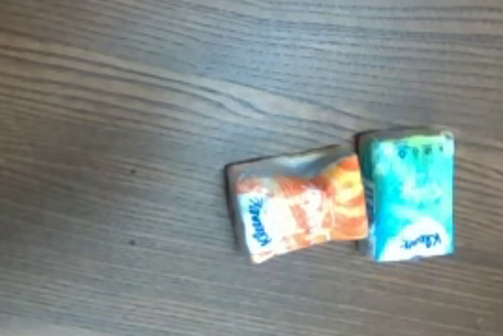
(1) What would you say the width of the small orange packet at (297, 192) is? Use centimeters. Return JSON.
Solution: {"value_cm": 7.4}
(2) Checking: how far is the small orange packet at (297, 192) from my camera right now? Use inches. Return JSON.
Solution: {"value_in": 13.4}
